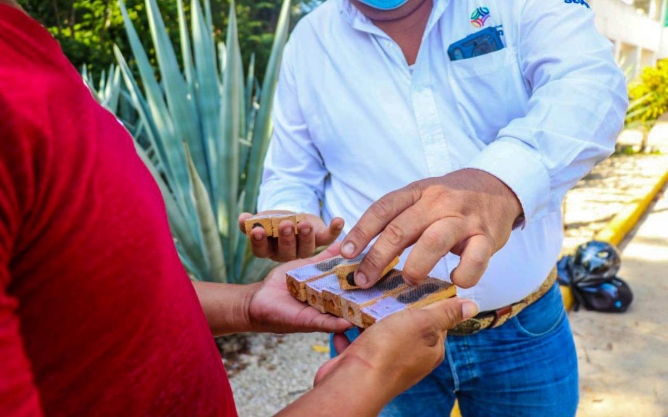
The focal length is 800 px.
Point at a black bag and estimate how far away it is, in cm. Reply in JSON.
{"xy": [594, 290], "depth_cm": 325.1}
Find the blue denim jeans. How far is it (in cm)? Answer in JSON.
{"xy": [501, 368], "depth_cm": 164.6}
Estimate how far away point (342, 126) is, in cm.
169.3
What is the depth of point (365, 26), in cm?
166.3
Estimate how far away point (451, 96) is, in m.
1.628
